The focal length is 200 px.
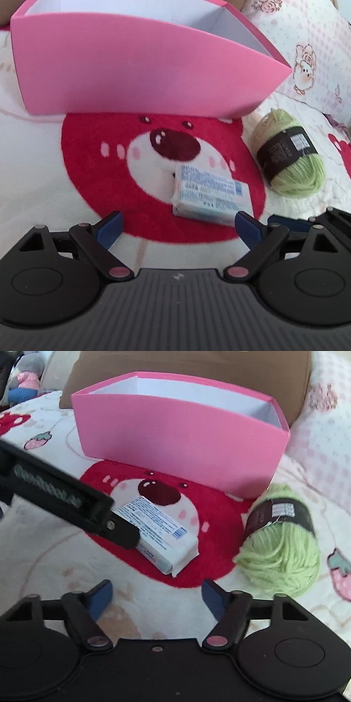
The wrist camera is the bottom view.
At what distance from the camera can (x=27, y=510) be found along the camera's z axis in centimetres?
19.8

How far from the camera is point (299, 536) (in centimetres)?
13.2

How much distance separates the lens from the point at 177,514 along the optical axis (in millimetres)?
223

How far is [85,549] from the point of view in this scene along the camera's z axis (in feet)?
0.581

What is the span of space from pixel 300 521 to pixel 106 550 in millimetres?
175

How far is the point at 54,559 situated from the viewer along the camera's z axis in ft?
0.535

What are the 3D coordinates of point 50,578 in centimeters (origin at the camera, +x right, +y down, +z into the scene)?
(-11.0, 4.6, 15.0)

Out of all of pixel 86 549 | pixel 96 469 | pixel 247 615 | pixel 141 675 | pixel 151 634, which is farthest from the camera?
pixel 96 469

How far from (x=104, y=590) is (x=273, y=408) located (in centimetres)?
36.1

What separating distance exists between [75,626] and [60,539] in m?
0.148

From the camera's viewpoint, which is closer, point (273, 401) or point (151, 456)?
point (151, 456)

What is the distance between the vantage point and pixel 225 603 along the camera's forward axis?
9.7 centimetres

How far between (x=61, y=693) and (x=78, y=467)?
0.291m

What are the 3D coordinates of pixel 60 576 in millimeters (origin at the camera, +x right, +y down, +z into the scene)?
(-101, 44, 153)

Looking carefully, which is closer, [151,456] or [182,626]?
[182,626]

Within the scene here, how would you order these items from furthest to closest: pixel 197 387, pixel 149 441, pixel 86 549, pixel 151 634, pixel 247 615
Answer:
1. pixel 197 387
2. pixel 149 441
3. pixel 86 549
4. pixel 151 634
5. pixel 247 615

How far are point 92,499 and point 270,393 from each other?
0.414 meters

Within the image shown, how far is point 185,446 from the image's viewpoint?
22.7cm

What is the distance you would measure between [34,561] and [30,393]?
1.057 metres

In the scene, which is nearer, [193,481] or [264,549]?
[264,549]

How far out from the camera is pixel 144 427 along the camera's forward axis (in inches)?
8.80

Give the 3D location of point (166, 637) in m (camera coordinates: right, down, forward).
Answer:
(-0.006, 0.084, 0.137)

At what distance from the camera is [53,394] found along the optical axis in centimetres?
53.5
